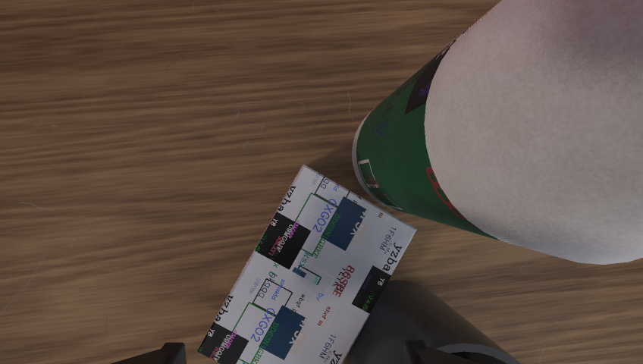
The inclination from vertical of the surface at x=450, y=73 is 0 deg.
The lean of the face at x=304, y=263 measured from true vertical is 90 deg.
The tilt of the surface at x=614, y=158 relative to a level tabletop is 64 deg.
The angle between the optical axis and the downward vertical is 5 deg.
